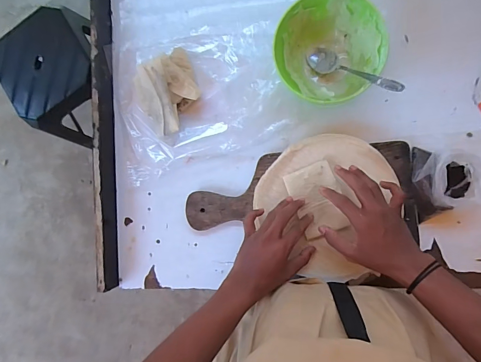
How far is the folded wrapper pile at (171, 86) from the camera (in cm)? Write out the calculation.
Edges: (146, 61), (177, 130)
True size parallel to the image plane ≈ 12.2 cm
Size in pixels = √((177 - 146)² + (130 - 61)²) = 76 px
Focal length ≈ 350 px
Depth = focal length · true size / size in pixels = 350 · 12.2 / 76 = 56.2 cm
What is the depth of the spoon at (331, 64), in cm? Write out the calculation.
Edges: (306, 56), (404, 88)
True size parallel to the image plane ≈ 14.4 cm
Size in pixels = √((404 - 306)² + (88 - 56)²) = 103 px
Depth = focal length · true size / size in pixels = 350 · 14.4 / 103 = 48.9 cm
